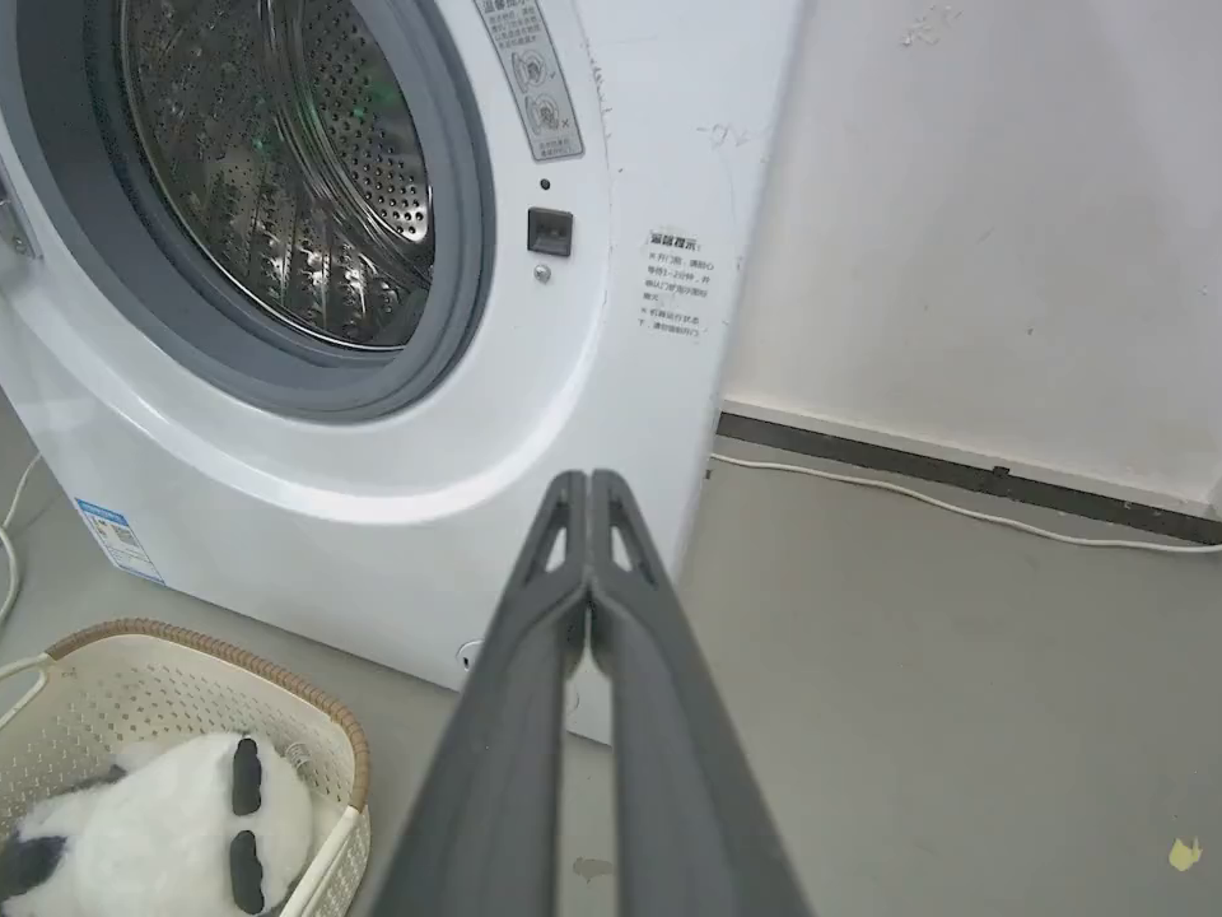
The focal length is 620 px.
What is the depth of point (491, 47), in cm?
26.7
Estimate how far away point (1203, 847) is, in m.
0.525
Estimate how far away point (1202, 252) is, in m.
0.622
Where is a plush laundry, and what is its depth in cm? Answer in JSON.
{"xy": [169, 829], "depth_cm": 40.7}
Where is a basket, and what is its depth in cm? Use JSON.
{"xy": [145, 634], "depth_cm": 49.7}
